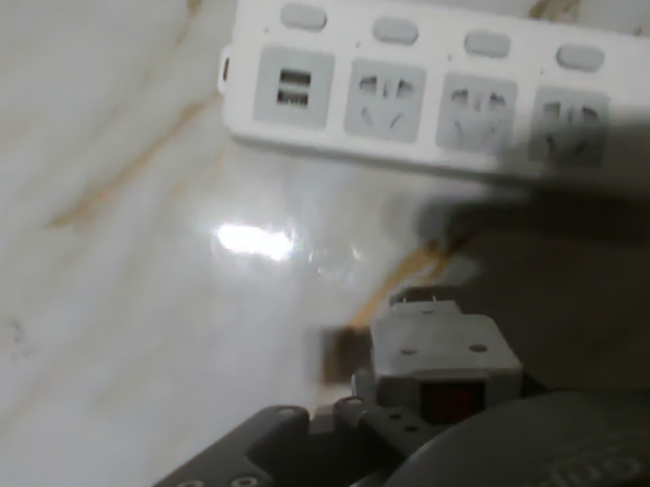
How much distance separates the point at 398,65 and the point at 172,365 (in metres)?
0.183

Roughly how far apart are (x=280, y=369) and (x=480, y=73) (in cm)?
17.2

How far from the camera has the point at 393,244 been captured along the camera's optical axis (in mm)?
310

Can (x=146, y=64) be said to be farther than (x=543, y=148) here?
Yes

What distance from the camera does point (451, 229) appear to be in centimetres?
31.0

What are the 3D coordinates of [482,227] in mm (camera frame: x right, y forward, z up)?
(80, 309, 8)

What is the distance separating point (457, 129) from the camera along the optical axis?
0.910 ft

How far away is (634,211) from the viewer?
309mm

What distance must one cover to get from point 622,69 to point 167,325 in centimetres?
24.8

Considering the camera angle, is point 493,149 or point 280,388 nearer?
point 493,149

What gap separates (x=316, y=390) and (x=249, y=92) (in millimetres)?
149

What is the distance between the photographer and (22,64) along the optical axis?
0.311 m

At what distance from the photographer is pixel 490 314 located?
310 mm

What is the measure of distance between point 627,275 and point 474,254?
0.254ft

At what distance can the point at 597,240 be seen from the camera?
0.309m

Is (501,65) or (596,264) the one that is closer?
(501,65)

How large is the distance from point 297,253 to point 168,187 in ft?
0.240

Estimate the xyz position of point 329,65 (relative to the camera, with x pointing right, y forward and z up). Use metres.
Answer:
(0.002, 0.277, 0.080)

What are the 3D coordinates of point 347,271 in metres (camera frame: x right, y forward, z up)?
(0.011, 0.310, -0.014)

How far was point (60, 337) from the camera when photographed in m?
0.312

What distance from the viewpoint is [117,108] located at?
311 mm
